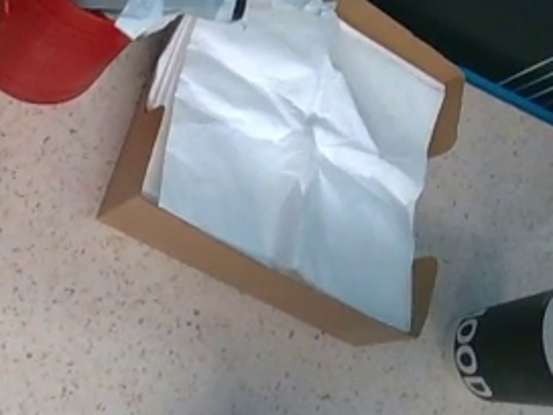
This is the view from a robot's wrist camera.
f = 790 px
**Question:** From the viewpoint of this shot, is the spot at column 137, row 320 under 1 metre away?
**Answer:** yes

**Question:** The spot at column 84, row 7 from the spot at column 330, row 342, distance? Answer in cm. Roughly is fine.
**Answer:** ~29 centimetres

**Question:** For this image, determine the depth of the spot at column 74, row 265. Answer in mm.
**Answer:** ~448 millimetres

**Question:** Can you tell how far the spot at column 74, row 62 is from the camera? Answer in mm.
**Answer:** ~408 millimetres

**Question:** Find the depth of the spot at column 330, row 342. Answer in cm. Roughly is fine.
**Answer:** ~54 centimetres

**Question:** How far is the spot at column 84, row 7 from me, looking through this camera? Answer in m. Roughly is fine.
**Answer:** ~0.36 metres

